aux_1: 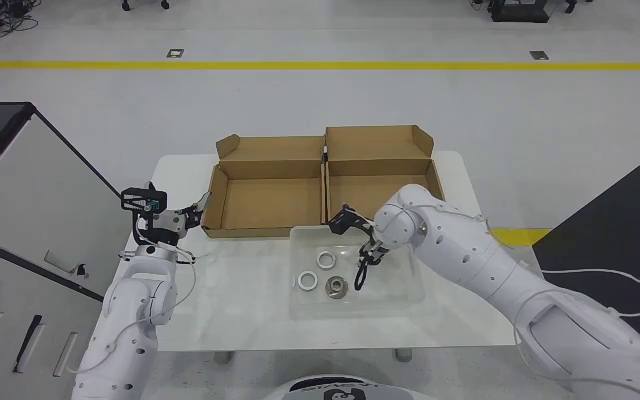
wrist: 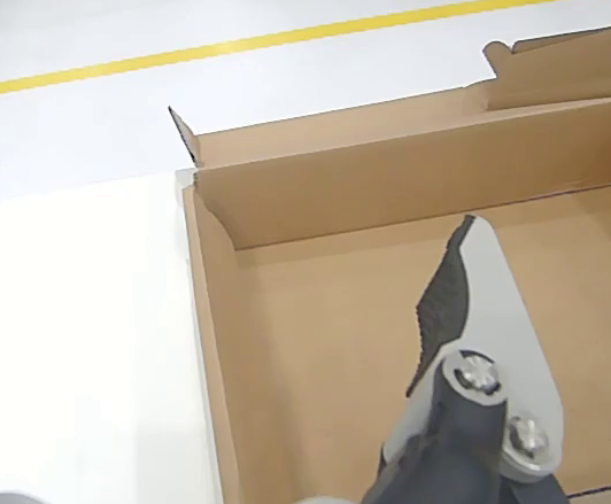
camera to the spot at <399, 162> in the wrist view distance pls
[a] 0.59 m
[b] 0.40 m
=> b
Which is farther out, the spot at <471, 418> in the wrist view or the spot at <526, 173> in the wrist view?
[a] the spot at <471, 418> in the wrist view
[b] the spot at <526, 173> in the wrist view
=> b
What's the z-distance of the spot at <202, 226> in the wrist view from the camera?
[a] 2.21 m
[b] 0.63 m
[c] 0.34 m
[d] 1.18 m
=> c
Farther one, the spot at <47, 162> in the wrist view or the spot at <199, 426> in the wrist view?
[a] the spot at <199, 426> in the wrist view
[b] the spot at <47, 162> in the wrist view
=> b
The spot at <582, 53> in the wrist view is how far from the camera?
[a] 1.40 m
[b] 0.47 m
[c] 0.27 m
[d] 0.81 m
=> b
